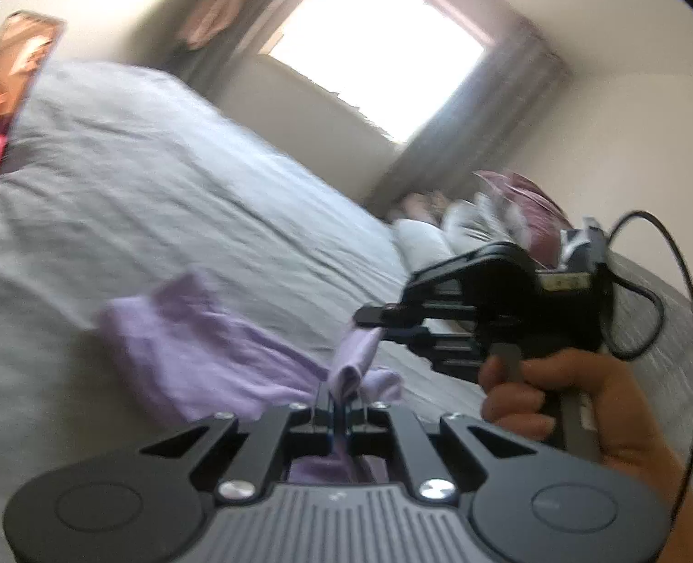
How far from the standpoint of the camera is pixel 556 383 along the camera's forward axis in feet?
0.53

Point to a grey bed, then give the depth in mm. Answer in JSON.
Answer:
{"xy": [135, 179], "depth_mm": 343}

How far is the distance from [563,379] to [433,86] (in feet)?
9.07

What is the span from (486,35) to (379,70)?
97.2 centimetres

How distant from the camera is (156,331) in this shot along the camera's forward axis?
0.18m

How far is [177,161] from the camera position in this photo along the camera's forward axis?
48.7 cm

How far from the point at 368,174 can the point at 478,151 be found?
86.6 cm

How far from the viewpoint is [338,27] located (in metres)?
2.07

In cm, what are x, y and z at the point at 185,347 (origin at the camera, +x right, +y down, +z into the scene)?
(-9.8, 3.9, 18.9)

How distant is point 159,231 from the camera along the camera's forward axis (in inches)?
11.67

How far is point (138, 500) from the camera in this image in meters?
0.05

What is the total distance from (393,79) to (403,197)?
96.2 cm

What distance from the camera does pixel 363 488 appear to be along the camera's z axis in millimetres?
57

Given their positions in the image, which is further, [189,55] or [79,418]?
[189,55]

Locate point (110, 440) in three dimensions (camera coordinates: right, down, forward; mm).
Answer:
(-109, 71, 117)

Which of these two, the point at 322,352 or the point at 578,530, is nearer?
the point at 578,530

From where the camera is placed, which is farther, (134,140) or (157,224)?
(134,140)

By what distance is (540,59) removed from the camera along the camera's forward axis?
6.509 ft
